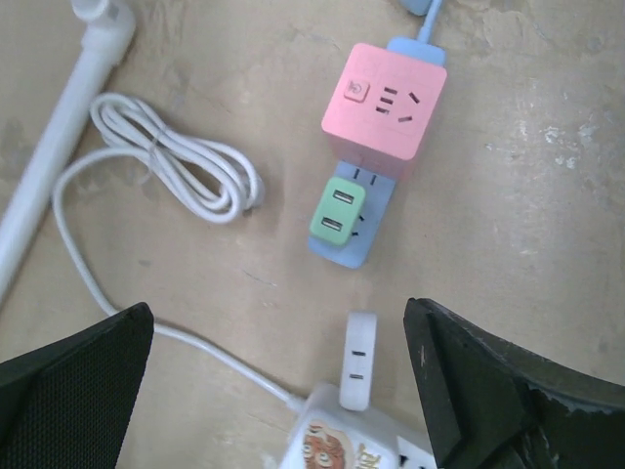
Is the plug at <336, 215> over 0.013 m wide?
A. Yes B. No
A
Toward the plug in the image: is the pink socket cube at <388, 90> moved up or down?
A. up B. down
B
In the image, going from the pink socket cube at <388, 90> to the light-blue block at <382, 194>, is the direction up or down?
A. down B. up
A
